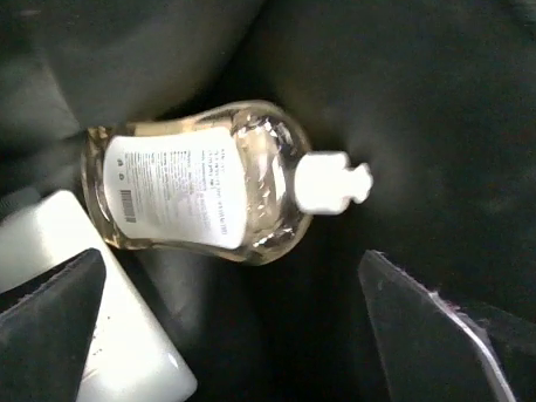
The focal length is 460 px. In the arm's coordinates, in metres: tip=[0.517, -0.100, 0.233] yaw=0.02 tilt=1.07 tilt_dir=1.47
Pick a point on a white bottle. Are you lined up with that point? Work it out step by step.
White bottle: pixel (138, 376)
Spot straight below the gripper: (177, 281)
Gap right in the picture ≈ -0.026 m
Gap up in the picture ≈ -0.060 m
Picture right, in the arm's axes = (cos(yaw), sin(yaw)) = (cos(0.02), sin(0.02)) = (1.000, 0.020)
Picture up, in the arm's axes = (-sin(yaw), cos(yaw)) = (-0.020, 1.000)
Move = gap right × picture right + gap up × picture up = -0.026 × (1.000, 0.020) + (-0.060) × (-0.020, 1.000) = (-0.025, -0.061) m
Goal = tip + move = (0.517, -0.100) + (-0.025, -0.061) = (0.492, -0.161) m
Length of the move = √((-0.025)² + (-0.061)²) = 0.066 m
Lined up (within 0.02 m)? 0.066 ≥ 0.02, so no
